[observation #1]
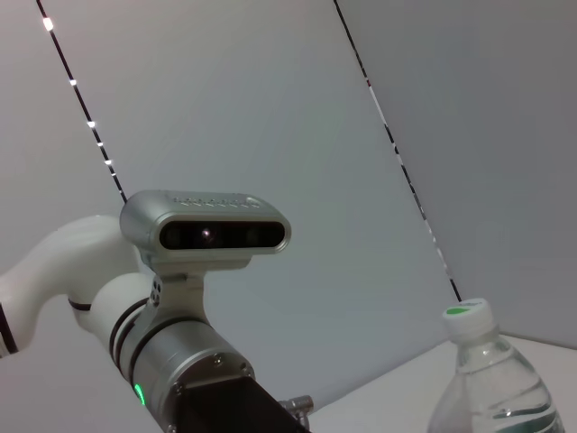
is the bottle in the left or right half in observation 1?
right
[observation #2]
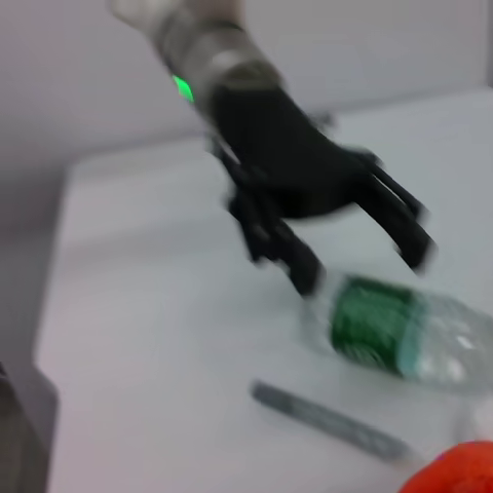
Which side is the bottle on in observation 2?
right
